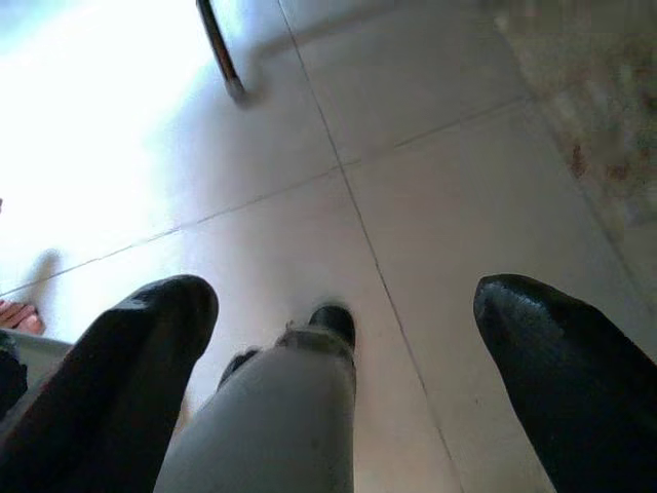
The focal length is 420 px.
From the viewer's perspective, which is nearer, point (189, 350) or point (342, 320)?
point (189, 350)

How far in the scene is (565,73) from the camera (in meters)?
0.657

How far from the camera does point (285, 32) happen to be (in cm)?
69.1

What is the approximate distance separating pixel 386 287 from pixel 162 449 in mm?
565

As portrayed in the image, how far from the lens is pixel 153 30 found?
71.4 cm

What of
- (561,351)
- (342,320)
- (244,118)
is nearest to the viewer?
(561,351)

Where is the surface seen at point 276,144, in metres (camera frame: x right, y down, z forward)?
(-0.083, -0.161, 0.669)

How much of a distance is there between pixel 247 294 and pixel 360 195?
0.232 m

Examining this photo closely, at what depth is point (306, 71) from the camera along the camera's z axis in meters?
0.681

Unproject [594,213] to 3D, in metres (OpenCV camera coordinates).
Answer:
(0.406, -0.048, 0.630)

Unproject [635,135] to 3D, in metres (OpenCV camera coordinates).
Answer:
(0.475, -0.169, 0.639)

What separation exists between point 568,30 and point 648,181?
0.269m

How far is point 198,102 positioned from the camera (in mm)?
690

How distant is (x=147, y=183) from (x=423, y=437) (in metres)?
0.581

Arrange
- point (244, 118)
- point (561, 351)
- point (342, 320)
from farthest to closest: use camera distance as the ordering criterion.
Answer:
1. point (244, 118)
2. point (342, 320)
3. point (561, 351)

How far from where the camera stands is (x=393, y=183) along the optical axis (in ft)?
2.121

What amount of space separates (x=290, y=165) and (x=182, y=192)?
181 millimetres

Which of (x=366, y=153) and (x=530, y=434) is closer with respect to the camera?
(x=530, y=434)

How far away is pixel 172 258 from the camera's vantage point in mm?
663

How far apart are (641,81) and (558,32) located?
0.147 meters

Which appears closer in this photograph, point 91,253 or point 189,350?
point 189,350

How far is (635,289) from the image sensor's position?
61.1 cm

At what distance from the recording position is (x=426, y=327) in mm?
616
